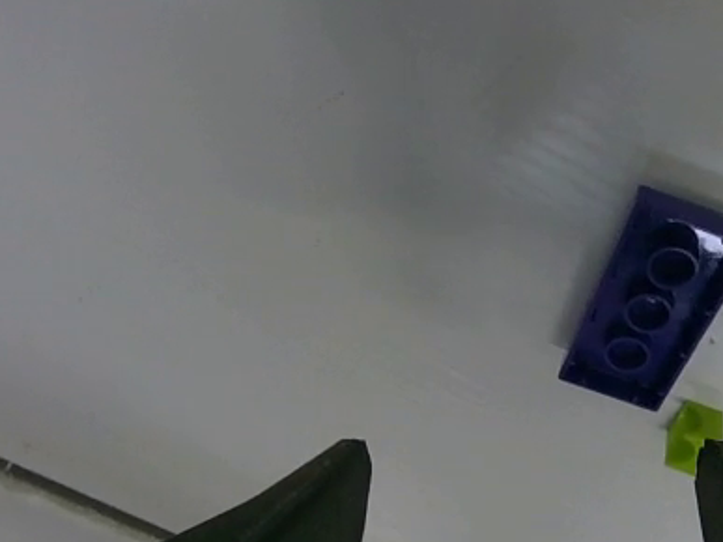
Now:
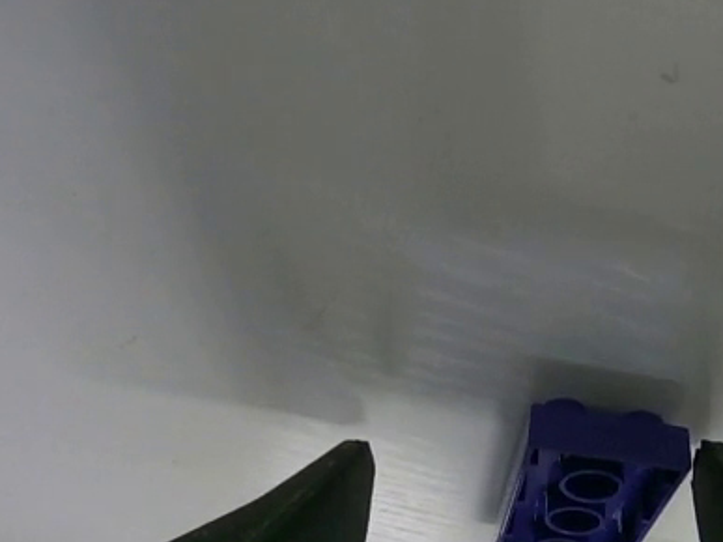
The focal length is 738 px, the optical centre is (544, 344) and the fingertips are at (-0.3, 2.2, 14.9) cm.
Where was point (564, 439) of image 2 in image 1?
[658, 210]
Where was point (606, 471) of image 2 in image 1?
[687, 250]
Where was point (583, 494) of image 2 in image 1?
[662, 279]
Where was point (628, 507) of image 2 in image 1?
[695, 299]
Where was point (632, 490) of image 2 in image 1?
[701, 281]
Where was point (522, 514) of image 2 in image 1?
[603, 302]
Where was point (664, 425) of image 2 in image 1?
out of view
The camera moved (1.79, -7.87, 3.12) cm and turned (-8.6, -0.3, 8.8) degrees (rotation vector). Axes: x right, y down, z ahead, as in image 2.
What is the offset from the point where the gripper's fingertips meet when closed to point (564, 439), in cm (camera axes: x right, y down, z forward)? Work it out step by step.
In image 1: (658, 210)
Lens distortion: small
With the camera's turn undone = (658, 210) rotated by (8.6, 0.3, -8.8) degrees = (635, 75)
Shift in y = 75 - 439 = -364 px
Pixels from centre = 75 - 344 = -269 px
Depth = (focal length * move down - pixels from centre * move ahead) / shift = (738 * (-7.87) - (-269) * 3.12) / (-364) = (-5808.06 - (-839.28)) / (-364) = -4968.78 / (-364) = 13.7 cm
Right of the camera = (x - centre x) * depth / focal length = (564 - 544) * 13.7 / 738 = 0.4 cm
Down from the camera = (y - centre y) * depth / focal length = (439 - 344) * 13.7 / 738 = 1.8 cm
Offset = (right, down, depth) - fingertips = (0.4, 1.8, 13.7) - (-0.3, 2.2, 14.9) = (0.7, -0.4, -1.2) cm
Between the fingers? maybe
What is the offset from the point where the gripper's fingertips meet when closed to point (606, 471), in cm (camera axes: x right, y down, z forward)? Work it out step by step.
In image 1: (687, 250)
Lens distortion: small
With the camera's turn undone = (687, 250) rotated by (8.6, 0.3, -8.8) degrees = (671, 112)
Shift in y = 112 - 471 = -359 px
Pixels from centre = 112 - 344 = -232 px
Depth = (focal length * move down - pixels from centre * move ahead) / shift = (738 * (-7.87) - (-232) * 3.12) / (-359) = (-5808.06 - (-723.84)) / (-359) = -5084.22 / (-359) = 14.2 cm
Right of the camera = (x - centre x) * depth / focal length = (606 - 544) * 14.2 / 738 = 1.2 cm
Down from the camera = (y - centre y) * depth / focal length = (471 - 344) * 14.2 / 738 = 2.4 cm
Offset = (right, down, depth) - fingertips = (1.2, 2.4, 14.2) - (-0.3, 2.2, 14.9) = (1.5, 0.2, -0.7) cm
Between the fingers? yes
